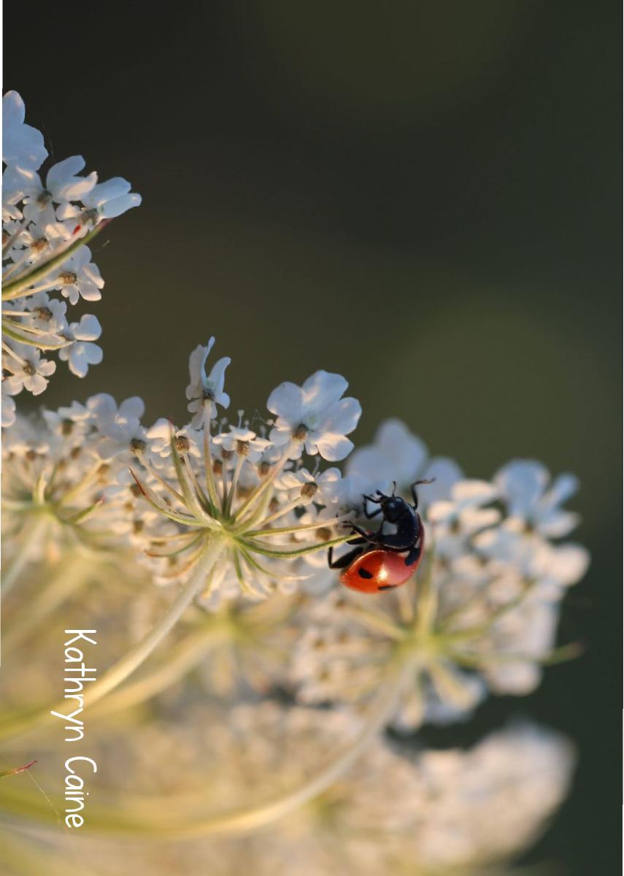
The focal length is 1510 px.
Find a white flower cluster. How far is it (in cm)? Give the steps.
Position in the image: (454, 588)
Edges: (354, 699), (546, 470)
Size in pixels = √((546 - 354)² + (699 - 470)²) = 299 px
Physical size ≈ 2.0 cm
Depth = focal length · physical size / size in pixels = 1510 · 2.0 / 299 = 10.1 cm
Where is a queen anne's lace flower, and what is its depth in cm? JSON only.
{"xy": [401, 464], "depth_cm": 9.9}
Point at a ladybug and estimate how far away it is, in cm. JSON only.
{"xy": [383, 547], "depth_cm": 9.0}
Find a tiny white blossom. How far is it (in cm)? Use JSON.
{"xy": [314, 416], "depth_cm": 8.4}
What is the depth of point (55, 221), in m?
0.081
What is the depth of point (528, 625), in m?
0.107
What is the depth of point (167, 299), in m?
0.116
